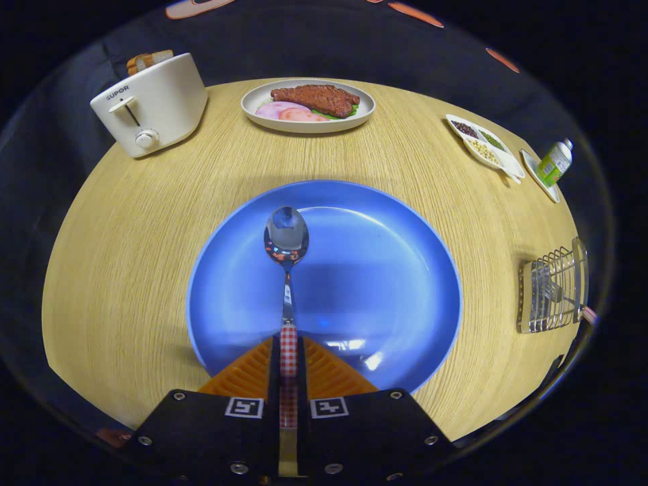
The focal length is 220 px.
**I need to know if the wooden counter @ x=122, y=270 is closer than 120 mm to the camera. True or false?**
false

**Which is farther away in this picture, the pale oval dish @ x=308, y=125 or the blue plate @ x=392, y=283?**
the pale oval dish

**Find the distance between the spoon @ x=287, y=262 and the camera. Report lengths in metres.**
0.167 m

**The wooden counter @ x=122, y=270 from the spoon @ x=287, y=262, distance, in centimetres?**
18.6 cm

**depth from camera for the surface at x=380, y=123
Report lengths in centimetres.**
28.6 cm

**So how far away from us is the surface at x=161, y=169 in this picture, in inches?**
8.8 in

